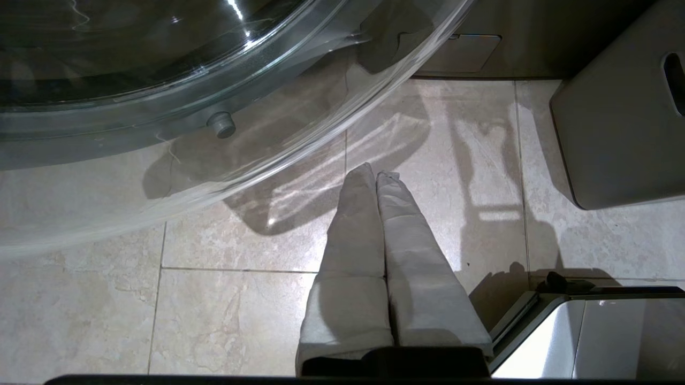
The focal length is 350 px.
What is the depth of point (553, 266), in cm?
62.1
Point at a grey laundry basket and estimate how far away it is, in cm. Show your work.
Position in the image: (617, 106)
Edges: (617, 38), (617, 205)
Size in pixels = 205 − 38 = 167 px
True size ≈ 24.7 cm
Distance from the camera = focal length × true size ÷ size in pixels = 350 × 24.7 ÷ 167 = 51.8 cm
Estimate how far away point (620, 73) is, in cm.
48.5
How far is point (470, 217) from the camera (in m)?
0.640
